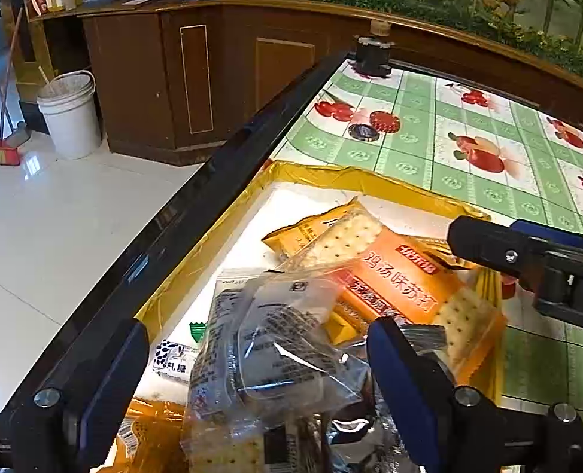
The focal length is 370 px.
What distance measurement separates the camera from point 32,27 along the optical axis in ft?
4.26

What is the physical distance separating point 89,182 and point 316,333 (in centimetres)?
166.7

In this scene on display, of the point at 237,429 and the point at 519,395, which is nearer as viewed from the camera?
the point at 237,429

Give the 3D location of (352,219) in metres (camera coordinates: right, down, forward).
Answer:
(0.036, -0.010, 0.216)

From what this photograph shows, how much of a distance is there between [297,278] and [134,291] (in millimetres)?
123

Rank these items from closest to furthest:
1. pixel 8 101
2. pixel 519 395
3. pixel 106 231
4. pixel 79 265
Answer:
pixel 519 395, pixel 79 265, pixel 106 231, pixel 8 101

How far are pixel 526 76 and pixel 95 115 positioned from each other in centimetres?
187.2

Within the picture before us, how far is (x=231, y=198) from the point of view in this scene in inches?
11.30

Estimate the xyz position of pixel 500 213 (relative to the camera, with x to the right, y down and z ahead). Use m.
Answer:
(0.211, -0.022, 0.329)

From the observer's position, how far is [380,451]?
0.420 feet

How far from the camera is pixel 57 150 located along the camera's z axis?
5.223ft

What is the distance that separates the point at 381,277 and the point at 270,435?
9.6 cm

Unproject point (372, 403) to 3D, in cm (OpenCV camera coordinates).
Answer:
(3.4, 6.8, 13.7)

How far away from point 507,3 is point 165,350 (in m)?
1.41

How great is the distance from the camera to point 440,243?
0.887 ft

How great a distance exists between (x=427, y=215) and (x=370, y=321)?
0.14 meters

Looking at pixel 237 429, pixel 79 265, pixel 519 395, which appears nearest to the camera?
pixel 237 429

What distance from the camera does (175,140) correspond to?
1488mm

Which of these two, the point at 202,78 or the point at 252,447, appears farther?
the point at 202,78

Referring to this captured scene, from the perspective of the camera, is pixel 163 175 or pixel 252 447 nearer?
pixel 252 447

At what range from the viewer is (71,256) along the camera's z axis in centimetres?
119.8

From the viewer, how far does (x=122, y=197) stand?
1.44 meters

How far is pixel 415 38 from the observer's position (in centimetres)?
106.3
